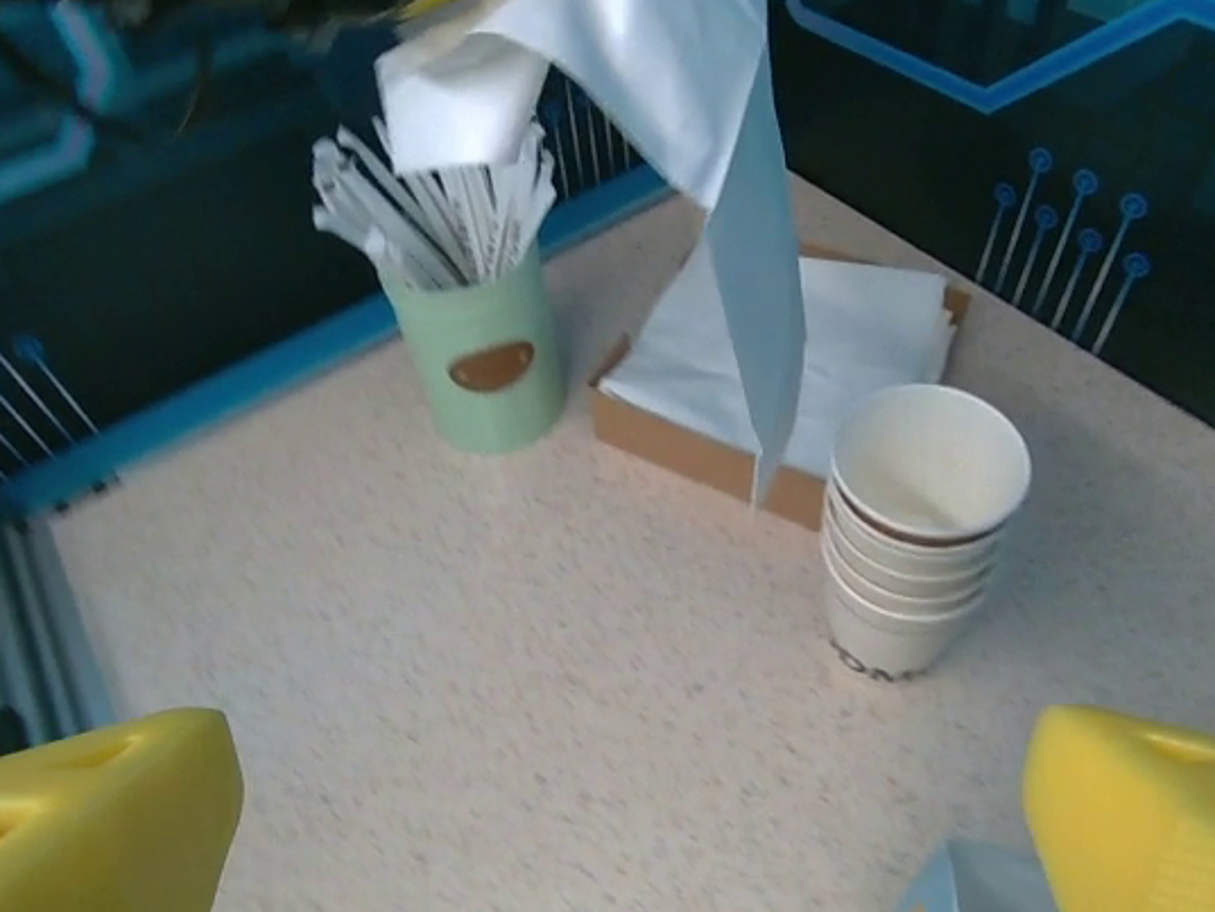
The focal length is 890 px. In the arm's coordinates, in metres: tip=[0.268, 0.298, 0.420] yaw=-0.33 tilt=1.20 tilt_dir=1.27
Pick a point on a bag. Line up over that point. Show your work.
Bag: at (704, 75)
Going straight down, the gripper lands: below the image
Error right in the image: about 0.023 m
Error up in the image: about 0.244 m
Image right, in the arm's axes = (cos(yaw), sin(yaw)) = (cos(-0.33), sin(-0.33)) = (0.946, -0.324)
Image up, in the arm's axes = (-sin(yaw), cos(yaw)) = (0.324, 0.946)
Move = error right * image right + error up * image up = 0.023 * (0.946, -0.324) + 0.244 * (0.324, 0.946) = (0.101, 0.223) m
New position = tip + move = (0.268, 0.298) + (0.101, 0.223) = (0.369, 0.521) m
Length of the move = sqrt(0.101^2 + 0.223^2) = 0.245 m
Lined up before moving (within 0.02 m)? 0.245 >= 0.02, so no
